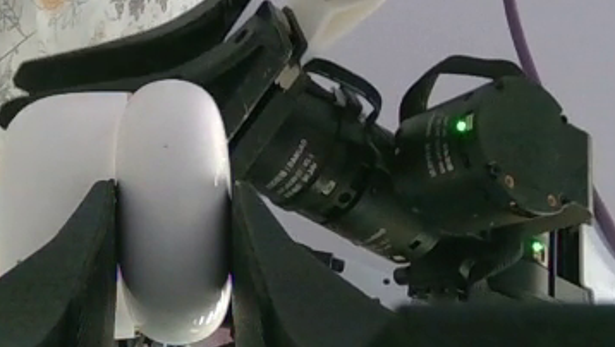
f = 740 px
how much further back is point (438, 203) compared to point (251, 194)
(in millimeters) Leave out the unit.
188

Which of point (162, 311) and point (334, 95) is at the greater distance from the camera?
point (334, 95)

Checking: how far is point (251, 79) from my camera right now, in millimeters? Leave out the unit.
286

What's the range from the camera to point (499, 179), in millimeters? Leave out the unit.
295

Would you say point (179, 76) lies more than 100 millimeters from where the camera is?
yes

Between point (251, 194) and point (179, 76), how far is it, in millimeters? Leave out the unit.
177

